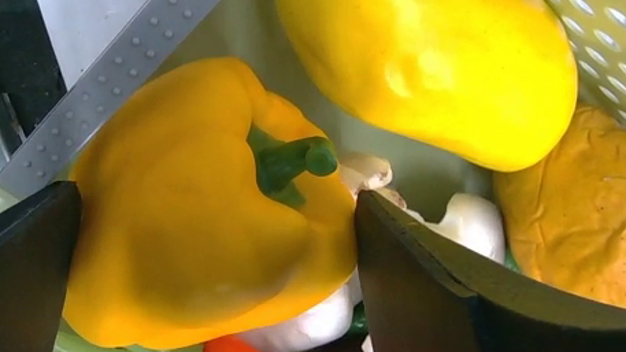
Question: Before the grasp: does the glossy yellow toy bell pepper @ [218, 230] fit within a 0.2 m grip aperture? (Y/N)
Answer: Y

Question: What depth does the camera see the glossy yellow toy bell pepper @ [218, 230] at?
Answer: 0.120 m

